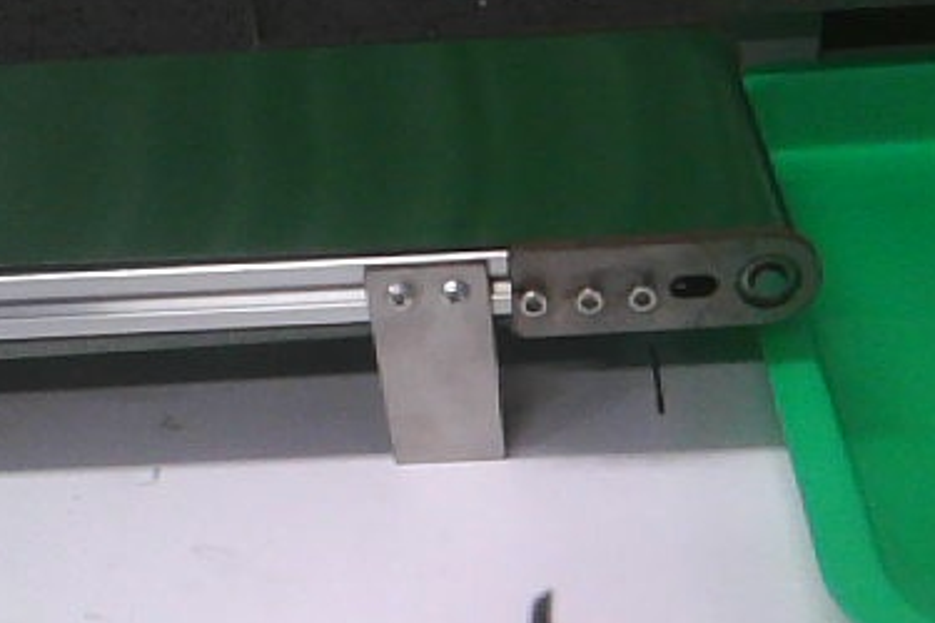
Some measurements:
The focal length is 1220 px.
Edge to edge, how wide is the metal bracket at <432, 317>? 0.032 meters
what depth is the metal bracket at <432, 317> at 0.334 meters
